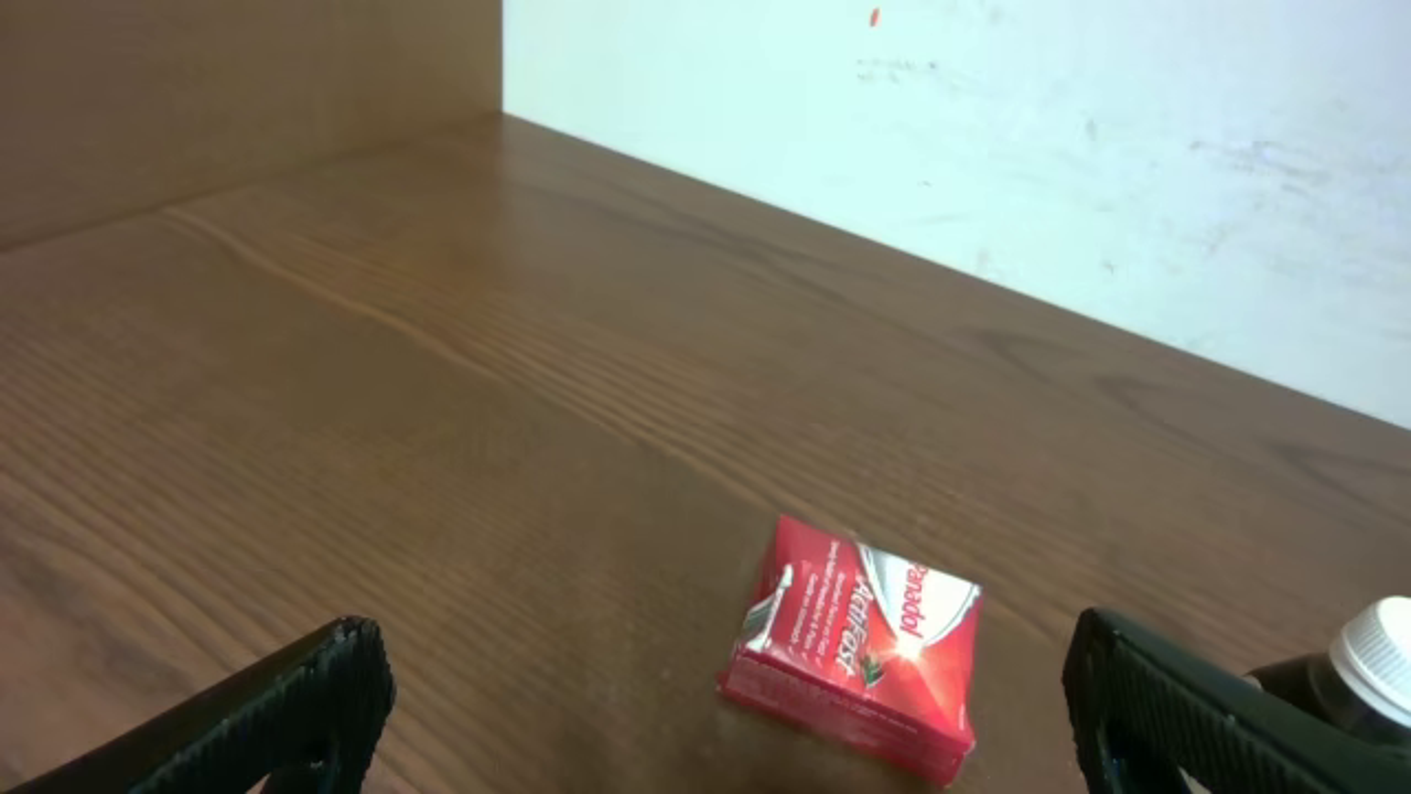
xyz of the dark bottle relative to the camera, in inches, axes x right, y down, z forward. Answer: (6.8, 3.0, 7.6)
